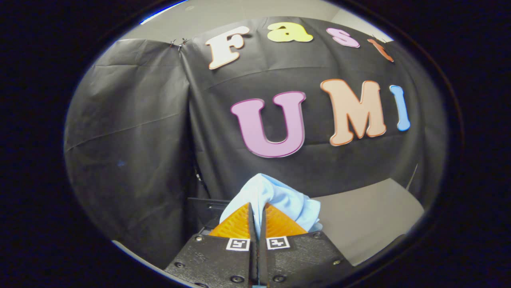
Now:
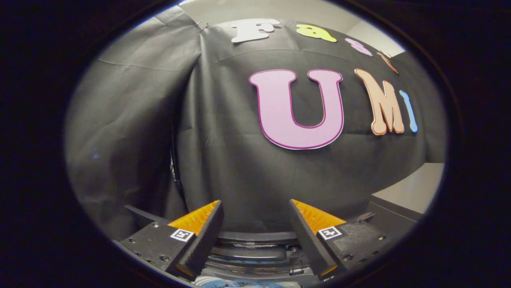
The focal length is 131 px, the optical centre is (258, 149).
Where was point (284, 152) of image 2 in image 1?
[263, 159]
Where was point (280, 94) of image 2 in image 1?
[254, 121]
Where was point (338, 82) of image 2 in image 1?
[301, 102]
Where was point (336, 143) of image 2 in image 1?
[300, 152]
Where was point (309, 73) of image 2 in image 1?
[275, 99]
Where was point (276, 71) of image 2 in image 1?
[248, 101]
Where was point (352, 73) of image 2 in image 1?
[319, 87]
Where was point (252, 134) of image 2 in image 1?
[242, 149]
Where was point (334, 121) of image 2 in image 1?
[295, 138]
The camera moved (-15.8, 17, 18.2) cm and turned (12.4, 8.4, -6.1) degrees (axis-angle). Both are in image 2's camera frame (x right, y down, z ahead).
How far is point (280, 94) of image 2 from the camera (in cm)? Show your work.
Same point in image 1: (254, 121)
Lens distortion: too large to triangulate
Estimated depth: about 36.8 cm
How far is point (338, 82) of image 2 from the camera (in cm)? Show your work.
Same point in image 1: (301, 102)
Lens distortion: too large to triangulate
Estimated depth: about 32.1 cm
